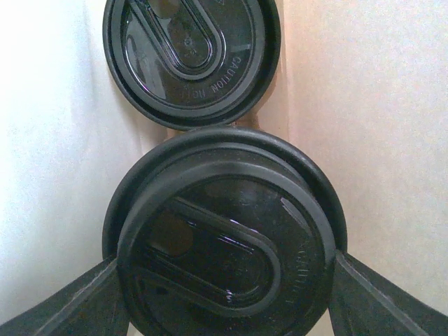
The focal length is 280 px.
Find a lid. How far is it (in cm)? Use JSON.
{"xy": [231, 236], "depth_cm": 8.8}
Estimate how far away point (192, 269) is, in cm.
9.1
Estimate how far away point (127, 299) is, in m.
0.085
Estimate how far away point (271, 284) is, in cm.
9.0
